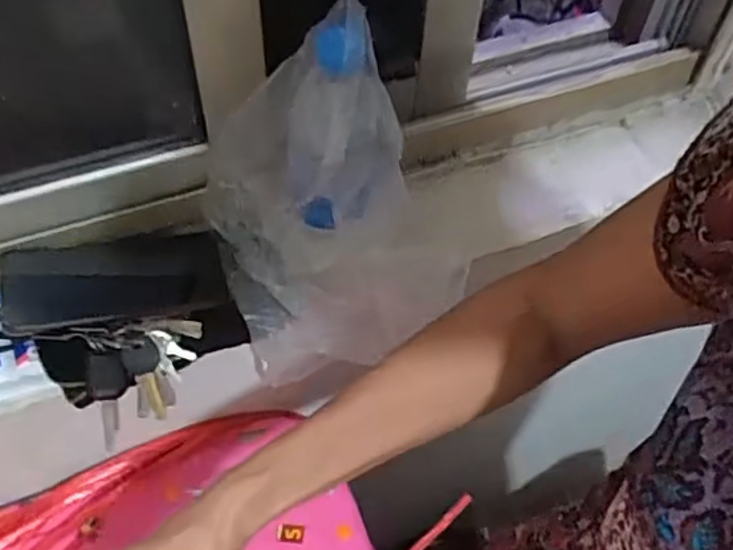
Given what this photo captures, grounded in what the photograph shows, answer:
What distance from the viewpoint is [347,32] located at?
18.64 inches

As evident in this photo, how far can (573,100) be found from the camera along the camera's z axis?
27.78 inches

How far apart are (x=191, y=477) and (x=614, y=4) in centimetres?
65.4

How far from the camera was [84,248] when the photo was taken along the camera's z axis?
615 mm

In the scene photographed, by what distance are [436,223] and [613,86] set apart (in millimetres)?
217

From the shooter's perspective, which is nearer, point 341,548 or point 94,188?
point 94,188

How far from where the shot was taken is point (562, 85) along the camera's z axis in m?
0.72

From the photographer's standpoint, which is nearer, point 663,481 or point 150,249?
point 663,481

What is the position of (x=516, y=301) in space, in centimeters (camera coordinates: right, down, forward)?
(8.6, 1.6, 44.3)

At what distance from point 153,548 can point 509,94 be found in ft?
1.69

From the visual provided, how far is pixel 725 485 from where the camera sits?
0.802ft

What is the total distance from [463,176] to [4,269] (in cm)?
40.0

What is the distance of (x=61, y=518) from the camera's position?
63.7cm

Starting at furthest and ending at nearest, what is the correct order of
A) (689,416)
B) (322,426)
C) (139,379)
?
(139,379) > (322,426) > (689,416)

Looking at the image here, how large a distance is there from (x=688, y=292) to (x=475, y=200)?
35.9 centimetres

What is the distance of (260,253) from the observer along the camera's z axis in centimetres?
58.4

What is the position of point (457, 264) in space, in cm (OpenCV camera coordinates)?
(7.8, -0.9, 65.2)

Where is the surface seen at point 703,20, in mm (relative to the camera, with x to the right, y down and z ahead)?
(303, -229, 703)

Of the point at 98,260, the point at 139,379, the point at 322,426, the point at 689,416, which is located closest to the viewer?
the point at 689,416

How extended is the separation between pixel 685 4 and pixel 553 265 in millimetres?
415

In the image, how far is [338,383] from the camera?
2.487 ft

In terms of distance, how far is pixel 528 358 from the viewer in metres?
0.45

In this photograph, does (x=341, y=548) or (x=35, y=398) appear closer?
(x=35, y=398)
